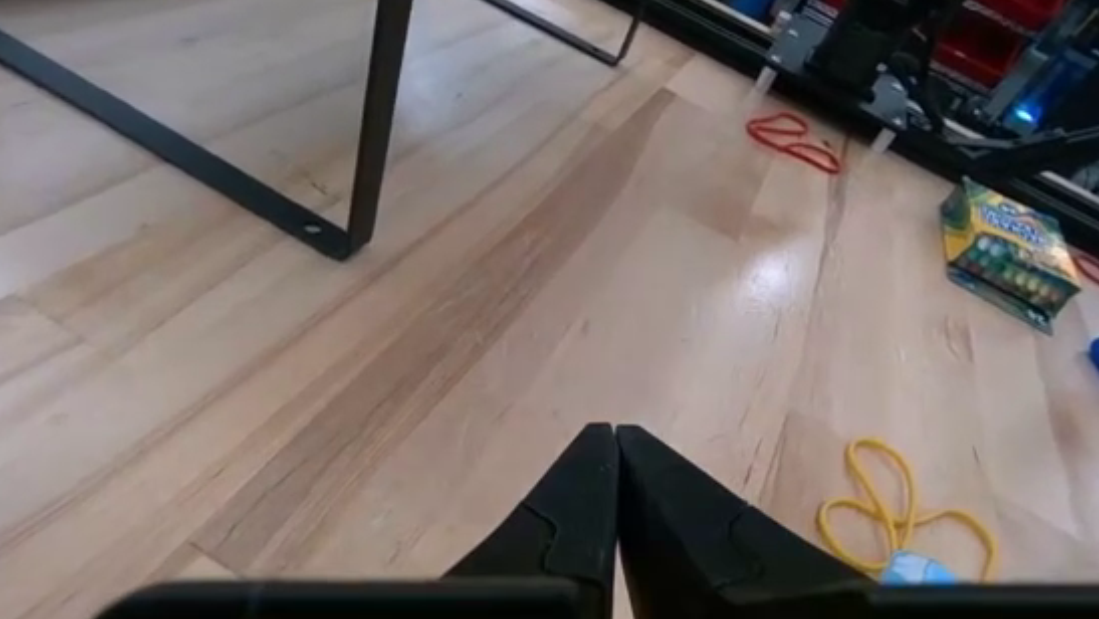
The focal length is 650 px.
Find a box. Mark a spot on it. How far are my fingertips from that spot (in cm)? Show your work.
Where the fingertips would meet: pixel (618, 459), depth ≈ 11.0 cm
Box: pixel (1009, 262), depth ≈ 39.7 cm
Forward = object depth - fingertip depth = 39.7 - 11.0 = 28.7 cm
Right of the fingertips ≈ 26.8 cm
Down from the fingertips ≈ -7.0 cm
Straight-line distance = √(forward² + right² + down²) = √(28.7² + 26.8² + (-7.0)²) = 39.9 cm
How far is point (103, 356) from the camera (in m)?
0.182
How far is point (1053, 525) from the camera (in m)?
0.267
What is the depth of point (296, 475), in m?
0.176
